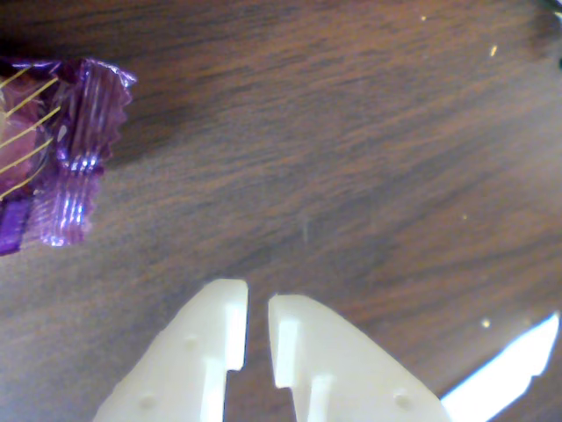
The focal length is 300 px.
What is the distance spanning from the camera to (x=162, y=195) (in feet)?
0.534

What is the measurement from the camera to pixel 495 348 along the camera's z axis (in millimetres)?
294

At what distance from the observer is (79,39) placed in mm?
136

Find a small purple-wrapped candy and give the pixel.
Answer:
(53, 149)

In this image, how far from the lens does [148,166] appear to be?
0.157 metres

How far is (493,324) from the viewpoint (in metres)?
0.284

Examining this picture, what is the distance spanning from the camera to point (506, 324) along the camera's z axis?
29.0 cm
